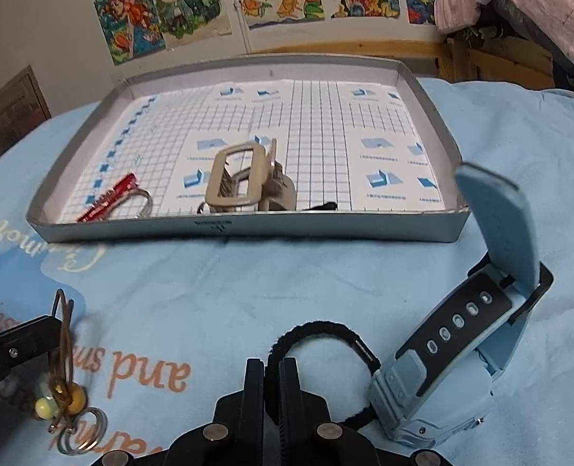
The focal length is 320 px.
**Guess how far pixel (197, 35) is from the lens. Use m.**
1.00

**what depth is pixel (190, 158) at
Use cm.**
28

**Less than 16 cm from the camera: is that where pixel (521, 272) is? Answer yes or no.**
Yes

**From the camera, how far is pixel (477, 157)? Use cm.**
24

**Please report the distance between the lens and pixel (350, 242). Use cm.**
20

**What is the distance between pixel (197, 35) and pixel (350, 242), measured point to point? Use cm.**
115

